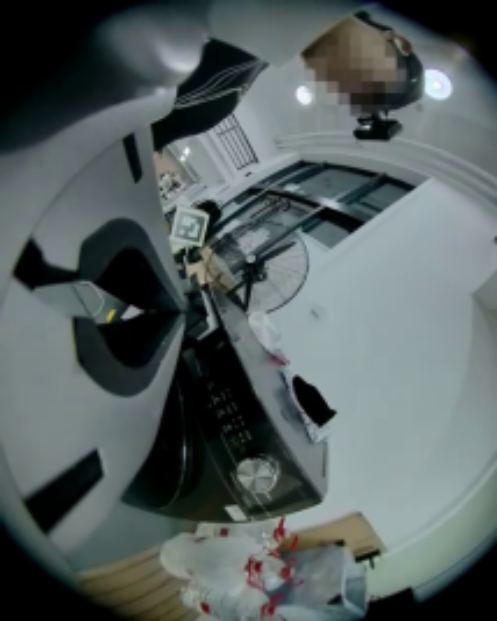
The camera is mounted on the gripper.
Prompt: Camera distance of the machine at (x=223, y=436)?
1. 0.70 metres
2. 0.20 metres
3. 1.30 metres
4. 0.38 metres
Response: 2. 0.20 metres

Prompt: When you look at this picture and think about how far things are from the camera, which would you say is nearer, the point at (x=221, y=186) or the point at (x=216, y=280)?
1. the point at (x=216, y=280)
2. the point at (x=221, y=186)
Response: 1. the point at (x=216, y=280)

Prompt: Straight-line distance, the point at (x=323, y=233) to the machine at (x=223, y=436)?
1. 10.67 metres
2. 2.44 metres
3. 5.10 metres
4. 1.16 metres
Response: 2. 2.44 metres

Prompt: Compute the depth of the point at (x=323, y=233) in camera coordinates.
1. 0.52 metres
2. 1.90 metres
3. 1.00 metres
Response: 2. 1.90 metres

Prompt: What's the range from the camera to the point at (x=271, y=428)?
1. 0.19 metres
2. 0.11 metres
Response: 1. 0.19 metres

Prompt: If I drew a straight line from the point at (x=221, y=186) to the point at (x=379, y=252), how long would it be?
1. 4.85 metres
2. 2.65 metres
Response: 1. 4.85 metres

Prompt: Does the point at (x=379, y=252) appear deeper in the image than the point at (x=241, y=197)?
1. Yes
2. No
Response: 2. No

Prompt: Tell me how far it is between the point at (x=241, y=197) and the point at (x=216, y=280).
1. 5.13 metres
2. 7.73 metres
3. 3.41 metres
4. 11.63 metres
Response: 3. 3.41 metres

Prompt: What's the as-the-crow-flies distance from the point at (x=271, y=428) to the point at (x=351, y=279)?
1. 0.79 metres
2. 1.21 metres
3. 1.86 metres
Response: 2. 1.21 metres

